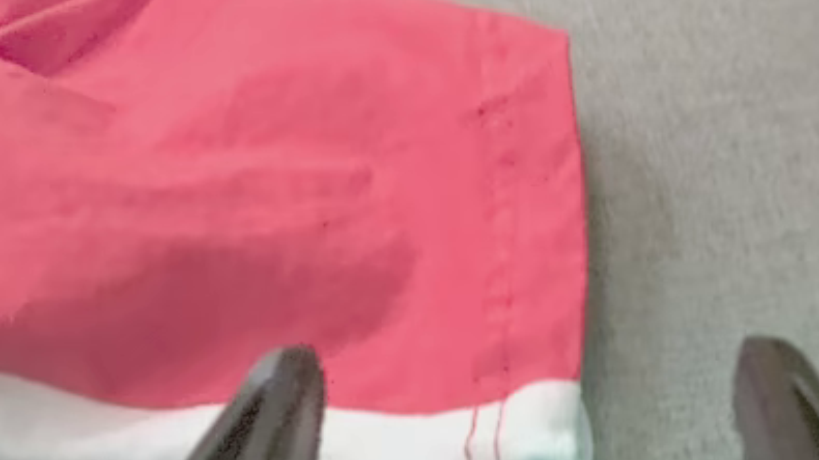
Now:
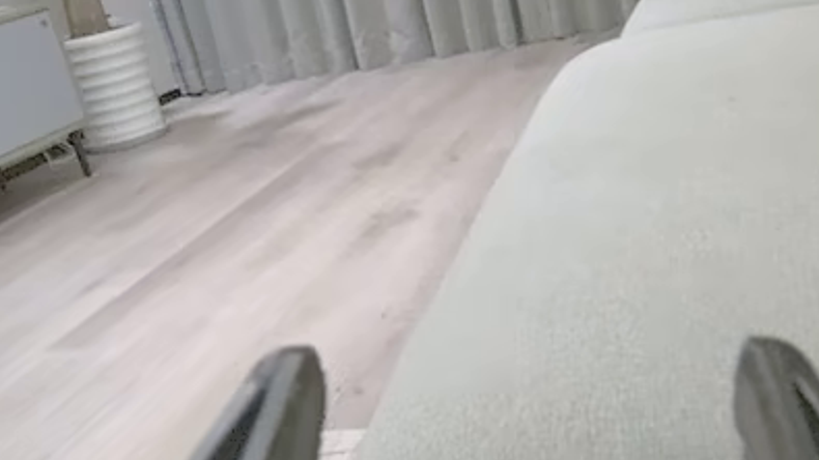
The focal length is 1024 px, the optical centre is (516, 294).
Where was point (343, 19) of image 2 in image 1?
out of view
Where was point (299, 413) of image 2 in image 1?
on the gripper
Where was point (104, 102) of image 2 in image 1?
out of view
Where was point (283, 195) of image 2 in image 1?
out of view
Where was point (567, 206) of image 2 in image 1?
out of view
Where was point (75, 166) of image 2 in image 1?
out of view
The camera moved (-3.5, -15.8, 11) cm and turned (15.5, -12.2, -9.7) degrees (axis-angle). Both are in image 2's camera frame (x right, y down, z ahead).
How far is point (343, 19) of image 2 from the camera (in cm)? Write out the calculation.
Match in image 1: out of view, so can't triangulate
Estimated depth ~ 363.4 cm
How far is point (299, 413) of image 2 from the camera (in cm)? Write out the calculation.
Match in image 1: it moves with the camera, so can't triangulate
Estimated depth ~ 10.0 cm
